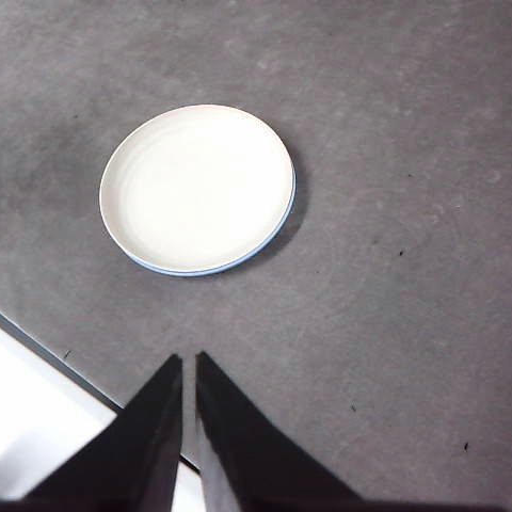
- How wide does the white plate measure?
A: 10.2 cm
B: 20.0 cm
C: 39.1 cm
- B: 20.0 cm
